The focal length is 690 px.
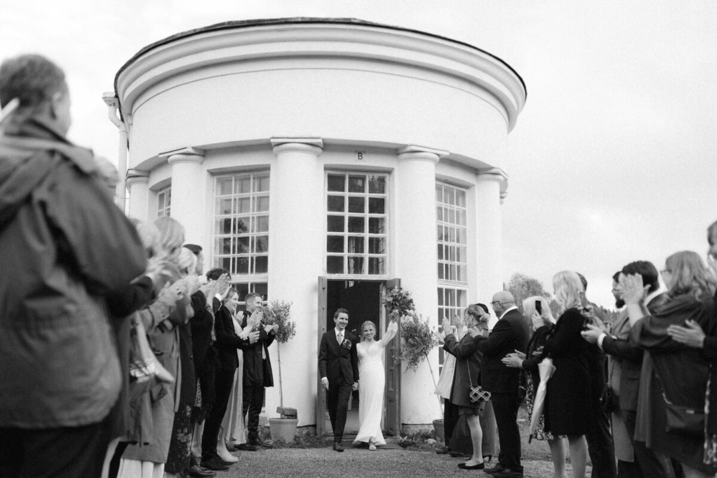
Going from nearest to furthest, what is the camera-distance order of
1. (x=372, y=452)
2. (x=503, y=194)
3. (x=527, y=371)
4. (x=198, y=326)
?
(x=198, y=326) < (x=527, y=371) < (x=372, y=452) < (x=503, y=194)

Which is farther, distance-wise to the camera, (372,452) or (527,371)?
(372,452)

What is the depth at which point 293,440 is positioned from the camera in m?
10.5

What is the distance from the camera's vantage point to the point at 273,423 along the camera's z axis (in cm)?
1045

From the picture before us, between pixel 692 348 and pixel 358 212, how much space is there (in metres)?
8.06

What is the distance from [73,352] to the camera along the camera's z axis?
2.22 meters

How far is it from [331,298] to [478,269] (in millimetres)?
3986

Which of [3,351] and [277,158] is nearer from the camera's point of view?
[3,351]

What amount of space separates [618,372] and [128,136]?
42.8ft

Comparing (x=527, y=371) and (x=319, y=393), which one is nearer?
(x=527, y=371)

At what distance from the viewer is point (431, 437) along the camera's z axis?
1111 centimetres

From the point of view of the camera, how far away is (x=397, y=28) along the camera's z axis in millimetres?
11781

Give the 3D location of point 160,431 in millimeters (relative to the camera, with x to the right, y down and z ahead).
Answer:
(-1272, 1234, 4449)

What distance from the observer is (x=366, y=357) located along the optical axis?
34.9ft

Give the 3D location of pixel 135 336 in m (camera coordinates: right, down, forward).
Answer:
(-1.12, 0.49, 3.49)

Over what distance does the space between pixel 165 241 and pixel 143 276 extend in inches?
48.5

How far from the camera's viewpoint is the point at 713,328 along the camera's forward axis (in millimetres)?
4355

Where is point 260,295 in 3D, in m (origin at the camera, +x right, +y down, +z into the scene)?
(-1.65, 0.95, 11.71)

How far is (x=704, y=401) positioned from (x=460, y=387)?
4624 millimetres

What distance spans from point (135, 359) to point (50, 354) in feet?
4.33

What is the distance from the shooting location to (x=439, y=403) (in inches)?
458

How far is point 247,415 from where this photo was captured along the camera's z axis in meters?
10.7

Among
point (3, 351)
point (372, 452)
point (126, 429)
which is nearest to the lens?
point (3, 351)
